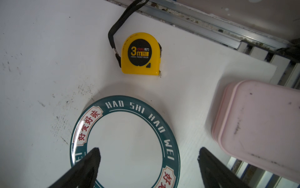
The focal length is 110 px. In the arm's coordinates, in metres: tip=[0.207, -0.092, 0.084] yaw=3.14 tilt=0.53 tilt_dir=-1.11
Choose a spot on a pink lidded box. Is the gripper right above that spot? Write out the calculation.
Pink lidded box: at (260, 123)
Spot straight below the gripper: (159, 128)
Error right in the image: about 0.115 m
Error up in the image: about 0.017 m
Image right, in the arm's axes = (cos(yaw), sin(yaw)) = (cos(3.14), sin(3.14)) = (-1.000, 0.002)
Image up, in the arm's axes = (-sin(yaw), cos(yaw)) = (-0.002, -1.000)
Move = error right * image right + error up * image up = 0.115 * (-1.000, 0.002) + 0.017 * (-0.002, -1.000) = (-0.115, -0.017) m
New position = tip + move = (0.207, -0.092) + (-0.115, -0.017) = (0.092, -0.109) m
Length of the move = sqrt((-0.115)^2 + (-0.017)^2) = 0.116 m
Lined up (within 0.02 m)? 0.116 >= 0.02, so no
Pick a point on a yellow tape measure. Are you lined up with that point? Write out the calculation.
Yellow tape measure: at (140, 54)
Spot straight below the gripper: (159, 128)
Error right in the image: about -0.022 m
Error up in the image: about 0.100 m
Image right, in the arm's axes = (cos(yaw), sin(yaw)) = (cos(3.14), sin(3.14)) = (-1.000, 0.002)
Image up, in the arm's axes = (-sin(yaw), cos(yaw)) = (-0.002, -1.000)
Move = error right * image right + error up * image up = -0.022 * (-1.000, 0.002) + 0.100 * (-0.002, -1.000) = (0.022, -0.100) m
New position = tip + move = (0.207, -0.092) + (0.022, -0.100) = (0.229, -0.192) m
Length of the move = sqrt(0.022^2 + (-0.100)^2) = 0.102 m
Lined up (within 0.02 m)? 0.102 >= 0.02, so no
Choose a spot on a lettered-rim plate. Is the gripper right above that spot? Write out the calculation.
Lettered-rim plate: at (126, 141)
Spot straight below the gripper: (159, 128)
Error right in the image: about -0.056 m
Error up in the image: about -0.026 m
Image right, in the arm's axes = (cos(yaw), sin(yaw)) = (cos(3.14), sin(3.14)) = (-1.000, 0.002)
Image up, in the arm's axes = (-sin(yaw), cos(yaw)) = (-0.002, -1.000)
Move = error right * image right + error up * image up = -0.056 * (-1.000, 0.002) + (-0.026) * (-0.002, -1.000) = (0.056, 0.026) m
New position = tip + move = (0.207, -0.092) + (0.056, 0.026) = (0.263, -0.066) m
Length of the move = sqrt(0.056^2 + 0.026^2) = 0.062 m
Lined up (within 0.02 m)? 0.062 >= 0.02, so no
